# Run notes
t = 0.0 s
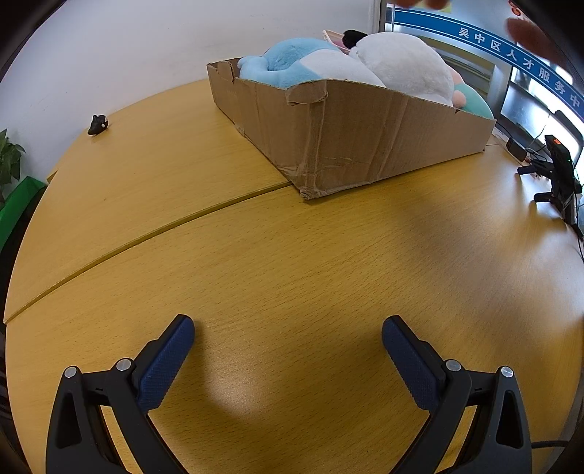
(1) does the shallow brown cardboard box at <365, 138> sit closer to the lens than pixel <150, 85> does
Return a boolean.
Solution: true
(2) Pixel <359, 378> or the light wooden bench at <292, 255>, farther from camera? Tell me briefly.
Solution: That's the light wooden bench at <292, 255>.
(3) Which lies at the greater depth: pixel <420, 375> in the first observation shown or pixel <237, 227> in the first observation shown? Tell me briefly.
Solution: That would be pixel <237, 227> in the first observation shown.
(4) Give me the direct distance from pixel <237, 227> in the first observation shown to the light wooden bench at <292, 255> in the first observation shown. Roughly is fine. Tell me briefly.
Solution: My estimate is 2 in.
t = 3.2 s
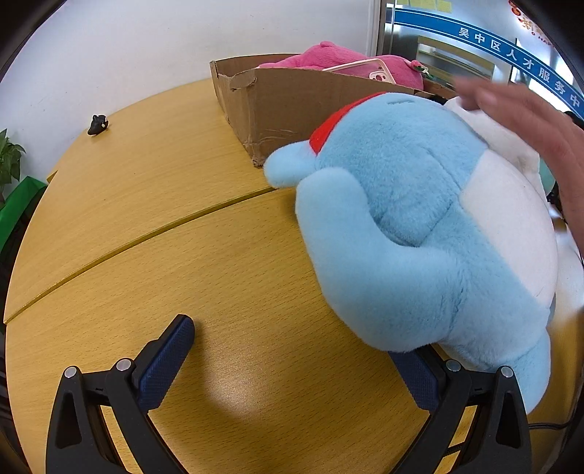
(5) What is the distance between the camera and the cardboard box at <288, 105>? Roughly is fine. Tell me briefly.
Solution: Its depth is about 6 in.
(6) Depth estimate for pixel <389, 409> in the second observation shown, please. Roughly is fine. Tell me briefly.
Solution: Depth: 4 in.
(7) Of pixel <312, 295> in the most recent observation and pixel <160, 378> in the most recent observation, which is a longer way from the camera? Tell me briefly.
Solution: Farther: pixel <312, 295> in the most recent observation
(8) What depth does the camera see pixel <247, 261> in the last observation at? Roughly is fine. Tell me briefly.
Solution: 6 in or so.
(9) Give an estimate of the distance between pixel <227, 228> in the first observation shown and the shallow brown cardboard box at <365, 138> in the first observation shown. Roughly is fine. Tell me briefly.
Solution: About 5 in, straight-line.
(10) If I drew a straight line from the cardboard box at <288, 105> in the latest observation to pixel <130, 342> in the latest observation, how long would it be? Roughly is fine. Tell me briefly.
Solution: About 8 in.
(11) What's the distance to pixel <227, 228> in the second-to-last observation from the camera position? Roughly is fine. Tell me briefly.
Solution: 6 in from the camera.
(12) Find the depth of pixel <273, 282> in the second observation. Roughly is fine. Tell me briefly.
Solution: I'd say 5 in.
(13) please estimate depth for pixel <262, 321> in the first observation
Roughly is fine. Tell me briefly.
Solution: About 5 in.
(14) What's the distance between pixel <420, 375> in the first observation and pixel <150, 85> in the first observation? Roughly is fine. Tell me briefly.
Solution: Somewhere around 39 in.
